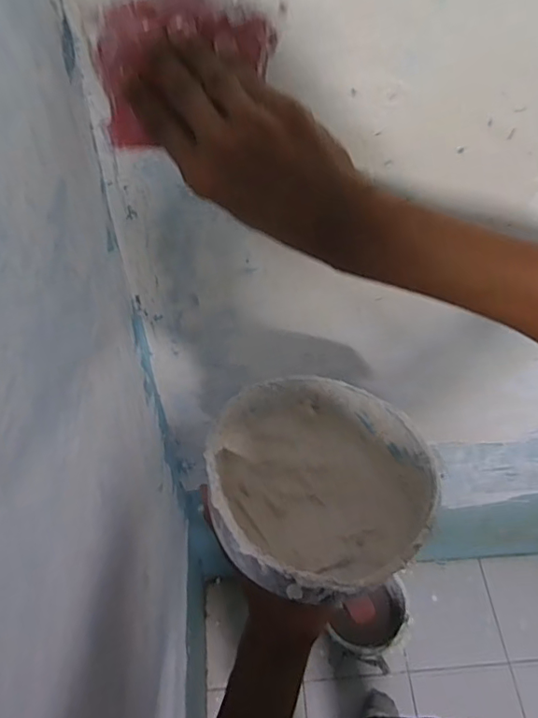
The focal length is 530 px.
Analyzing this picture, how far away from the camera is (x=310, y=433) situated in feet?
1.67

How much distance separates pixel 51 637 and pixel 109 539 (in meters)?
0.13

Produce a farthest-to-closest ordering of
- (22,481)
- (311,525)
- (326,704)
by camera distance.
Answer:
(326,704) > (311,525) > (22,481)

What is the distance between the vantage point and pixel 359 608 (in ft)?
4.73

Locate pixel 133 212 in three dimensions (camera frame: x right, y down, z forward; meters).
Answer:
(-0.113, -0.122, 0.438)

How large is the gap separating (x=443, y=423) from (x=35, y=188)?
790mm

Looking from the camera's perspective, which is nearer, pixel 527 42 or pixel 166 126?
pixel 166 126

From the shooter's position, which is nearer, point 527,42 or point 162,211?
point 527,42

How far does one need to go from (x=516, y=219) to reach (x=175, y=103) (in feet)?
1.10

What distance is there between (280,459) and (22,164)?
0.34 meters

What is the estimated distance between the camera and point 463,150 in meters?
0.41

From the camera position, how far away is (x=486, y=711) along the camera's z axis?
149.7 centimetres

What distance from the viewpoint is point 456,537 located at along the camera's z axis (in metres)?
1.34

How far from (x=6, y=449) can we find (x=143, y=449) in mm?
348

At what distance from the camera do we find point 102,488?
391 mm

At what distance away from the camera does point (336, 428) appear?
1.685 feet

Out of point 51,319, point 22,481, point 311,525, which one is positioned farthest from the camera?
point 311,525

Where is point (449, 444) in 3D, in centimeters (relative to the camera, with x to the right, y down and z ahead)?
(31.8, 15.0, 92.6)

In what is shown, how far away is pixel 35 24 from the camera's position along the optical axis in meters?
0.26

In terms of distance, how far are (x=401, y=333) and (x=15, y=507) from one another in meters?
0.49

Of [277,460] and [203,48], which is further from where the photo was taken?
[277,460]

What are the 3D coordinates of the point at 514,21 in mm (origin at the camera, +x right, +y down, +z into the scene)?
(155, -213, 333)

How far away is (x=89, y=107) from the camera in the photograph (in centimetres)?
35.9
